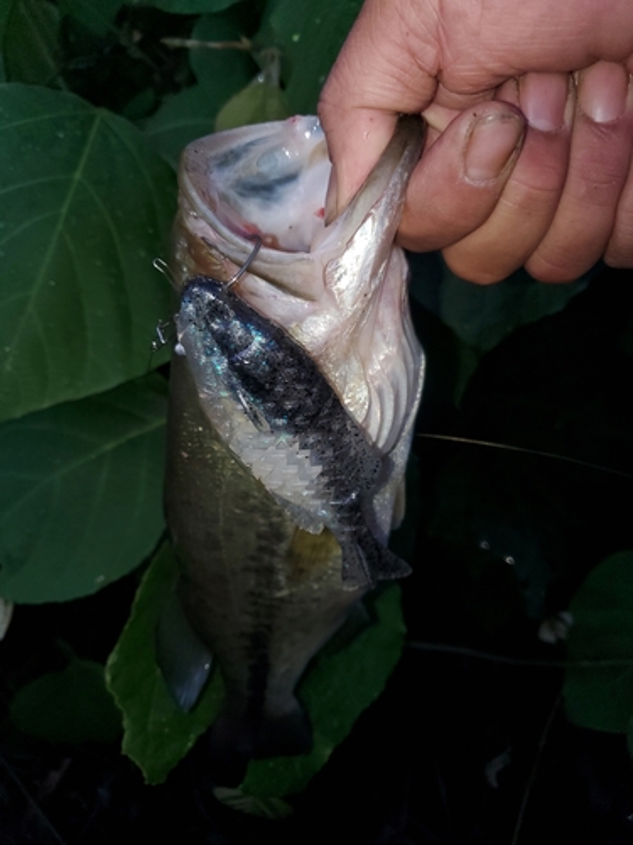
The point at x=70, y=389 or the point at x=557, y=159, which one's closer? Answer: It's the point at x=557, y=159.
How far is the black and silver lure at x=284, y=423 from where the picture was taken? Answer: Roughly 49.0 centimetres from the viewpoint.
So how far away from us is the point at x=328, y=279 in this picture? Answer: Approximately 49.5 centimetres.
